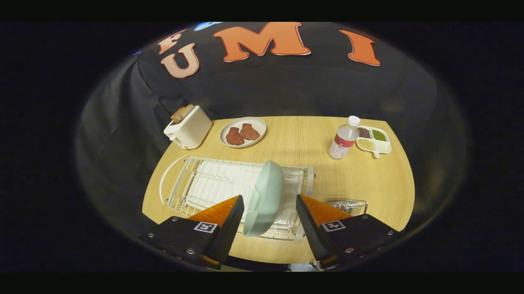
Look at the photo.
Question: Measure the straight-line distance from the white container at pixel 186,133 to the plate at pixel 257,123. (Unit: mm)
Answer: Approximately 301 mm.

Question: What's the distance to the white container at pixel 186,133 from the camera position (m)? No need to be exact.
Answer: The camera is 0.44 m from the white container at pixel 186,133.

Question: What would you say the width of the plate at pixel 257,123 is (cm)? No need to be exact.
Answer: It measures about 19 cm.

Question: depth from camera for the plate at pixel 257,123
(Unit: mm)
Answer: Somewhere near 515 mm.

